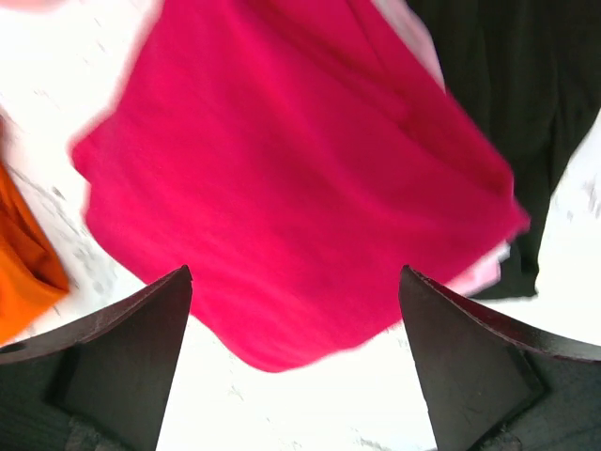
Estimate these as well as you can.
> For the magenta cloth at (x=278, y=152) to end up at the black cloth at (x=520, y=60), does it shift right or left?
right
> Would the fingertips undershoot the level of the magenta cloth at (x=278, y=152) were the gripper moved 4 in forward along its axis? Return a boolean.
false
> Assuming the black cloth at (x=520, y=60) stays put, should the magenta cloth at (x=278, y=152) be carried down or up in the picture to reach it?
up
